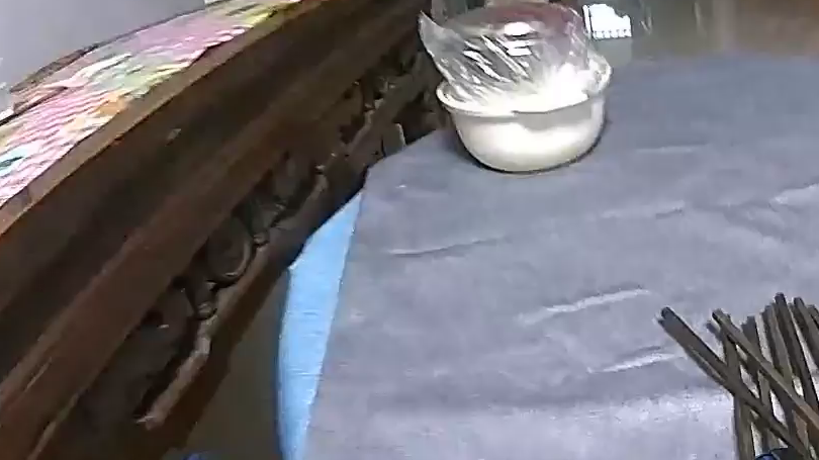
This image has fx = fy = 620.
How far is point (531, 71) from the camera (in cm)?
47.9
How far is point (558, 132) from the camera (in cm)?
49.5
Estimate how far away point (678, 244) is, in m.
0.40
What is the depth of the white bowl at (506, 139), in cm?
52.4
